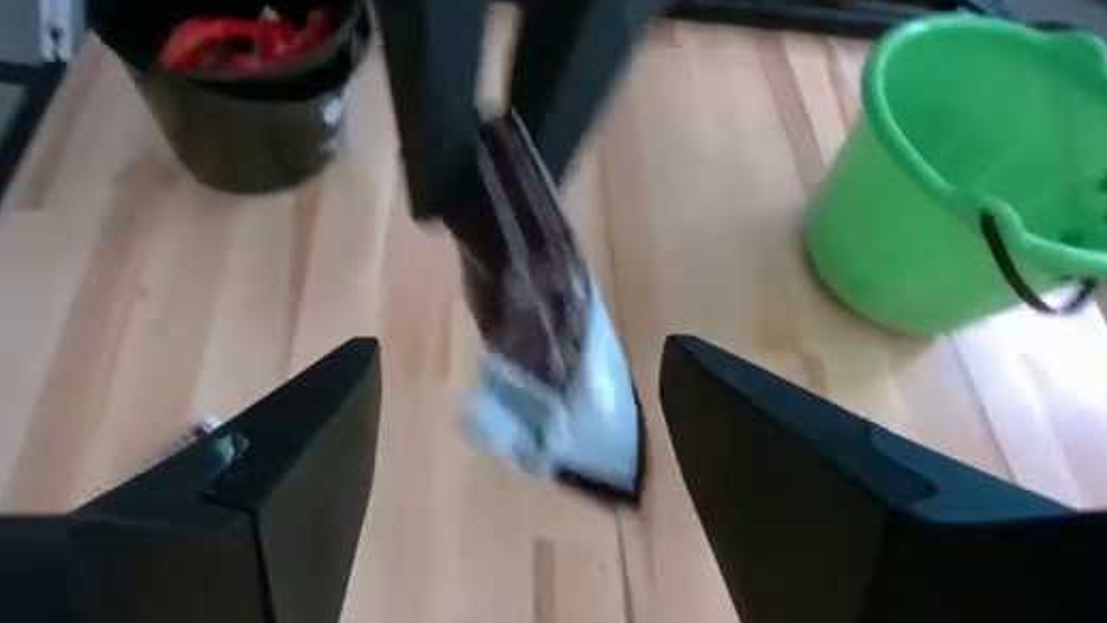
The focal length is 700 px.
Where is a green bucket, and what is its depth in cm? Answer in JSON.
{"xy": [988, 204], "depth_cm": 30.0}
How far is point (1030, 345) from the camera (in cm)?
43.3
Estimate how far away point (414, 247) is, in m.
0.427
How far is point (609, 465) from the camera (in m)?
0.085
